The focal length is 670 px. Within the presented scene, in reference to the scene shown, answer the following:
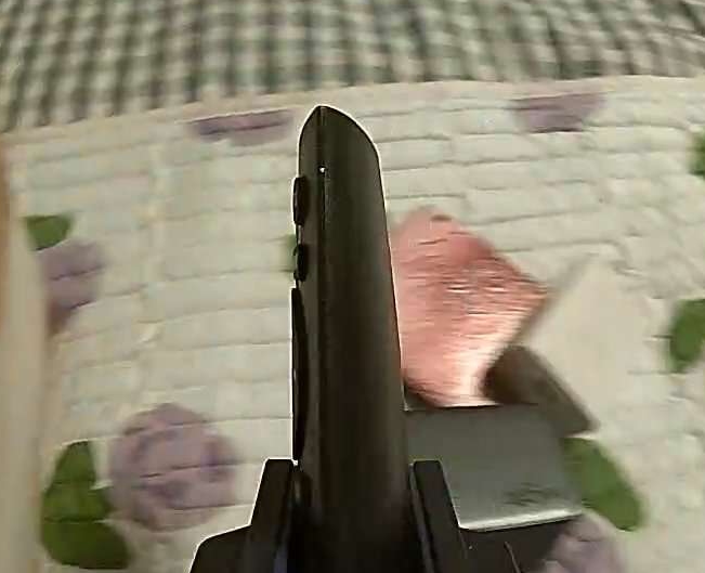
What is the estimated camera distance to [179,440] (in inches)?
8.16

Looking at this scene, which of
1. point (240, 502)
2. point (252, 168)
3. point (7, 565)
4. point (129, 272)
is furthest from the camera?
point (252, 168)

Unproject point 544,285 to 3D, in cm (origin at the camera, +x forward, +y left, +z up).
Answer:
(25.0, -7.4, 0.1)

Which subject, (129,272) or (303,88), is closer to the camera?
(129,272)

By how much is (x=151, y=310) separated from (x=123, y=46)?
6.26 inches

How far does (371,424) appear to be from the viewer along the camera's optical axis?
0.326 feet

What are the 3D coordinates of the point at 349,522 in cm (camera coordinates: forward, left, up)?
(9.1, 0.0, -3.4)

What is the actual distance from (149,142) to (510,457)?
7.98 inches

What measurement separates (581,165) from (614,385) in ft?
0.371

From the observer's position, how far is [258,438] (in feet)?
0.683

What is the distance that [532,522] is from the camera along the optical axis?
0.164 metres

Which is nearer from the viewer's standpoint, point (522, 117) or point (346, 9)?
point (522, 117)

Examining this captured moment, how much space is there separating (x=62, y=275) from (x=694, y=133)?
297mm

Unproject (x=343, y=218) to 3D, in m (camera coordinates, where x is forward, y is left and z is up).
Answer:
(0.123, 0.002, 0.013)

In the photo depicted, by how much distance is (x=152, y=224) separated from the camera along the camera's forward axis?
0.853 feet

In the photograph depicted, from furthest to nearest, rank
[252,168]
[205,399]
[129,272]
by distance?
[252,168], [129,272], [205,399]

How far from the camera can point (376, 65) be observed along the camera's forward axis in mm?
306

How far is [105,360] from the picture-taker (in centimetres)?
22.7

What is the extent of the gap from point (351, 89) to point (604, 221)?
5.00 inches

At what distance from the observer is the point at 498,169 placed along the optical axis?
279 mm

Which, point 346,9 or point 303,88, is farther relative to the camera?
point 346,9

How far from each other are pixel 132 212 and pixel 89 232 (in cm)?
2.0

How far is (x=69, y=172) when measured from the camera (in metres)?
0.275
